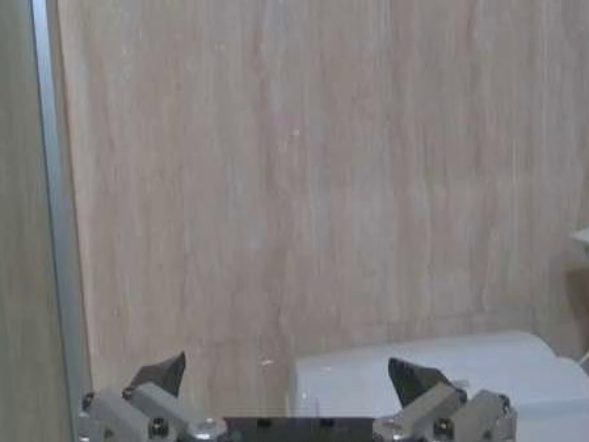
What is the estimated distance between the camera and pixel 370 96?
81.3 cm

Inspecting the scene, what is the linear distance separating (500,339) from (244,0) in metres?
0.635

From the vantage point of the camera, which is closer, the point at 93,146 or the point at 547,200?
the point at 93,146

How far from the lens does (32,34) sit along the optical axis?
2.367ft

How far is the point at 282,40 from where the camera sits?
2.614ft

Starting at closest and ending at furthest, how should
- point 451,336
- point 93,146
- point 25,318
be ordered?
point 25,318, point 93,146, point 451,336

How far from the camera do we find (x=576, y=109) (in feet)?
2.818

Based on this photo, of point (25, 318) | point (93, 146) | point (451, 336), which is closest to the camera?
point (25, 318)

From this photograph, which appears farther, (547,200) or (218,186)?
(547,200)

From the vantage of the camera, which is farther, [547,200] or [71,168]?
[547,200]

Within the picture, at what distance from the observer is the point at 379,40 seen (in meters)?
0.811

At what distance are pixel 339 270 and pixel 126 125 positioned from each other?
450 mm

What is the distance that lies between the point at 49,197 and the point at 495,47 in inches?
33.53

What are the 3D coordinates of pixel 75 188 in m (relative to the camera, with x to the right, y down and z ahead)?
(-0.412, -0.046, 0.781)

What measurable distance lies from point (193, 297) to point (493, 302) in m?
0.591

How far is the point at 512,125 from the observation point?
84.6 cm

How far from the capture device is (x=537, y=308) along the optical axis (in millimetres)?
874

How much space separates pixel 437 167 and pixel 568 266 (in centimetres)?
31.4

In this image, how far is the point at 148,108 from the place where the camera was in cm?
78.4

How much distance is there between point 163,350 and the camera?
2.625 ft

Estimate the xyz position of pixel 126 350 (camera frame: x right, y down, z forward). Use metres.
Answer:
(-0.321, 0.186, 0.794)

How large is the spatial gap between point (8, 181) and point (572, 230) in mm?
1058

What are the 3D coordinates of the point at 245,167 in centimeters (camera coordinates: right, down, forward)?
(-9.2, -7.5, 79.8)
